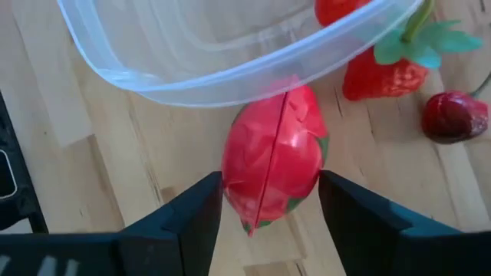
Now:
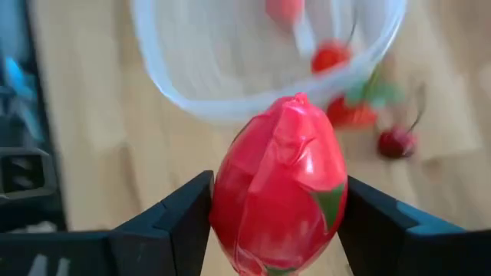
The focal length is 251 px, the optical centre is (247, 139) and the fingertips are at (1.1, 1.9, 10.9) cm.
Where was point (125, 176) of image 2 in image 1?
[98, 173]
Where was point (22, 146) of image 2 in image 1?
out of view
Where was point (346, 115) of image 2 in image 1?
[375, 80]
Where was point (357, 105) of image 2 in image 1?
[392, 63]
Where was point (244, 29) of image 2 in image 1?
out of view
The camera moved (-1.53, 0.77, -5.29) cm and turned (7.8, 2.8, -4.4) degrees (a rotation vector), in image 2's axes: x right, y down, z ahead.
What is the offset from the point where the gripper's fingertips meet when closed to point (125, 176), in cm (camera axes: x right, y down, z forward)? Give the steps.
Same point in image 1: (98, 173)
Lens distortion: small
Without the rotation = (98, 173) rotated by (-7.8, -2.8, 4.4) degrees = (73, 197)
Disparity in x = 73 − 125 = -52 px
Pixels from centre = 73 − 247 = -174 px
Depth = (focal length × move right − pixels from centre × move ahead) / disparity = (251 × (-1.53) − (-174) × (-5.29)) / (-52) = (-384.03 − 920.46) / (-52) = -1304.49 / (-52) = 25.1 cm
Right of the camera = (x − centre x) × depth / focal length = (125 − 247) × 25.1 / 251 = -12.2 cm
Down from the camera = (y − centre y) × depth / focal length = (176 − 139) × 25.1 / 251 = 3.7 cm
Offset = (right, down, depth) − fingertips = (-12.2, 3.7, 25.1) − (1.1, 1.9, 10.9) = (-13.3, 1.8, 14.2) cm
Between the fingers? no
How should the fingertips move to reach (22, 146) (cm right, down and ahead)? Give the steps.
Same point in image 1: out of view, so can't triangulate
Estimated depth ≈ 24.3 cm
Right of the camera ≈ -22.1 cm
Down from the camera ≈ 0.6 cm
Offset = (right, down, depth) − fingertips = (-22.1, 0.6, 24.3) − (1.1, 1.9, 10.9) = (-23.2, -1.3, 13.4) cm
Between the fingers? no
